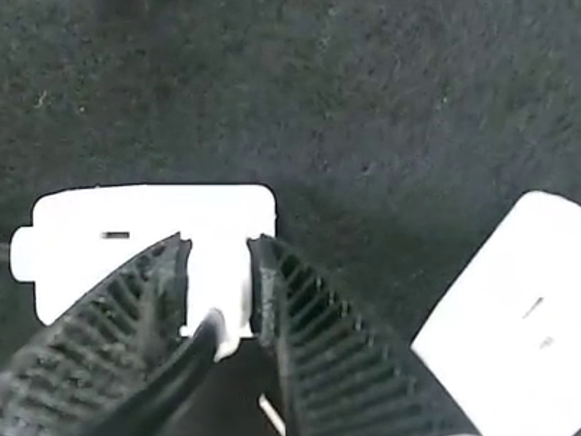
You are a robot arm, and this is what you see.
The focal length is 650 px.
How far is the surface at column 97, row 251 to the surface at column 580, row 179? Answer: 3.8 inches
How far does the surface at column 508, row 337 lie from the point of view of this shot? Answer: 4.9 inches
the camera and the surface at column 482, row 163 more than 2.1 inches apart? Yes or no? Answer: yes
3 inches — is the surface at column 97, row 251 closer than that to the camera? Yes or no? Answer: no
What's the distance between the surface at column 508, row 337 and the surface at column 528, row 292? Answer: 0.4 inches
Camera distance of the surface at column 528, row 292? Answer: 4.8 inches
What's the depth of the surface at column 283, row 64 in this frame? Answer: 5.4 inches
